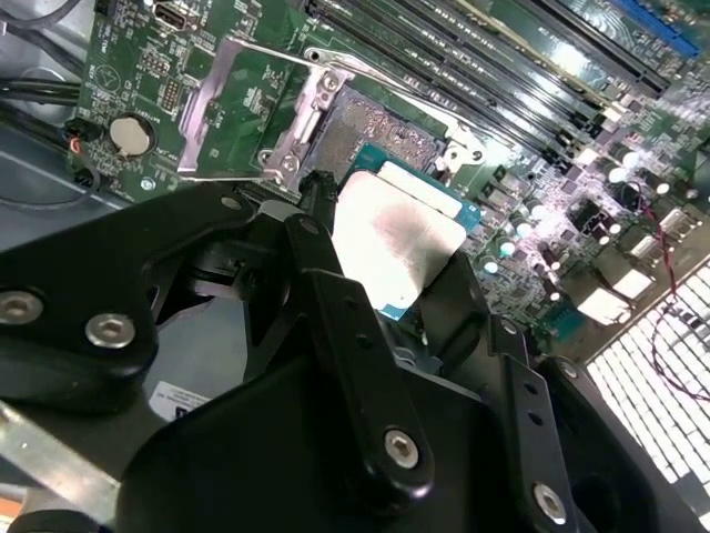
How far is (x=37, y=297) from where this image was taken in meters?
0.062

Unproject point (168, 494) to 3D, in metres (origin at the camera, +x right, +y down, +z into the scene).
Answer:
(-0.022, 0.028, 0.053)

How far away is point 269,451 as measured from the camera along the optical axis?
63mm

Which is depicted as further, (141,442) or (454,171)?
(454,171)

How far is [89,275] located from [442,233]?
0.107m

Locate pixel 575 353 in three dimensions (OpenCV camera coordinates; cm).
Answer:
(13.3, 5.4, 26.2)

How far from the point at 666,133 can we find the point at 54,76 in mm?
317

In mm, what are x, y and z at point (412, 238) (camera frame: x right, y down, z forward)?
(20, -8, 148)

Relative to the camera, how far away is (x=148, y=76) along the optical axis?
0.214 meters

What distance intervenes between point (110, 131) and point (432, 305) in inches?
7.35

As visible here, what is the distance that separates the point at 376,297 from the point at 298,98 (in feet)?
0.343

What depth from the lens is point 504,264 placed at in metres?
0.262

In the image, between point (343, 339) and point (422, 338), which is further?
point (422, 338)

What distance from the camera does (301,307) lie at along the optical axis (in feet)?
0.297

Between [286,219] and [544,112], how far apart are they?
0.524 ft

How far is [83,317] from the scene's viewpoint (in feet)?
0.206

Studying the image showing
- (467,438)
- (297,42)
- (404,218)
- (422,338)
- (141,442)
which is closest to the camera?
(141,442)

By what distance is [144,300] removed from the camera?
0.232ft

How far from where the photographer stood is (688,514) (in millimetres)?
83

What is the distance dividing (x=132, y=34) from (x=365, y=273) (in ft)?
0.532

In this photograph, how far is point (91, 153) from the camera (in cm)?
23.6

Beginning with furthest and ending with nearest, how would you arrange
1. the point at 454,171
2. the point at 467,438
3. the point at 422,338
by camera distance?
the point at 422,338, the point at 454,171, the point at 467,438
